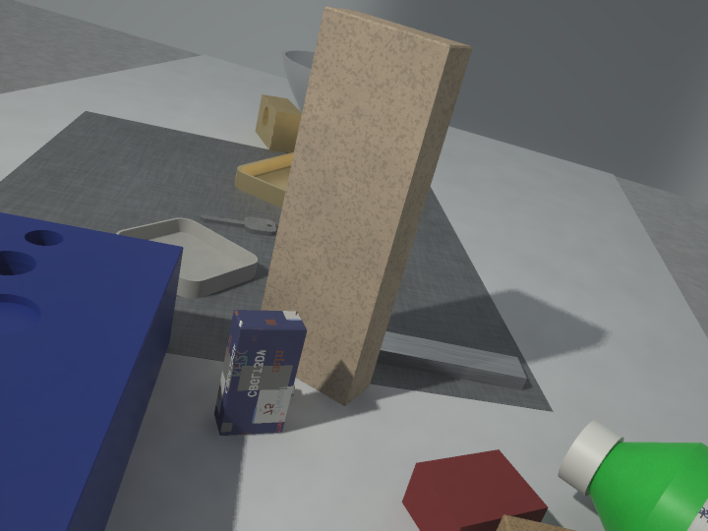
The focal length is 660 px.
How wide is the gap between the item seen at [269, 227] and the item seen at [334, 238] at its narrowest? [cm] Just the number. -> 13.6
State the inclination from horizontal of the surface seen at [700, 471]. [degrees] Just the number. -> 19
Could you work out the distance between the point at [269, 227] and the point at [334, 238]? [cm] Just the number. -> 19.8
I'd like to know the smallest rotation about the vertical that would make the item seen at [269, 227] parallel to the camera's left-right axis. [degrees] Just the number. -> 11
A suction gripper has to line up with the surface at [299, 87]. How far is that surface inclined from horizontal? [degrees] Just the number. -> 59
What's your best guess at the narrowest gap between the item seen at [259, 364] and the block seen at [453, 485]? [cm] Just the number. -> 6.1
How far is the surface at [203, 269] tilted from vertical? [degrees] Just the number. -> 90
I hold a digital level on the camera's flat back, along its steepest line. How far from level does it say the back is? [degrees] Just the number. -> 66
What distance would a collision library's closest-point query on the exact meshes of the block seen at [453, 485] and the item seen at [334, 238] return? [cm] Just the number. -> 6.1
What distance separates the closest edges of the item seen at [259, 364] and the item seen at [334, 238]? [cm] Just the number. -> 3.0
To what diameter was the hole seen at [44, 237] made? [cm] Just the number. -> 1.6
